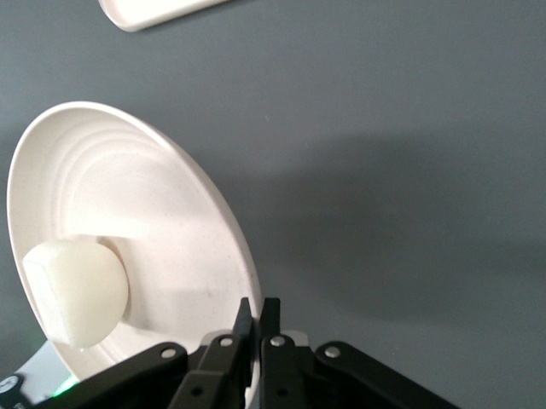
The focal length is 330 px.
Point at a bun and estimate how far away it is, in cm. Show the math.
Location: (76, 290)
Edge pixels: (64, 240), (98, 343)
Apparent size = √((98 − 64)² + (343 − 240)²) = 108 px
Physical size ≈ 6.4 cm
Distance = focal length × physical size ÷ apparent size = 330 × 6.4 ÷ 108 = 19.6 cm
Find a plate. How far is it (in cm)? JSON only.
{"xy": [170, 229], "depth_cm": 17.7}
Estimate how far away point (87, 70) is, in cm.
42.2
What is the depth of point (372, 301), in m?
0.395
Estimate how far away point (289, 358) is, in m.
0.109
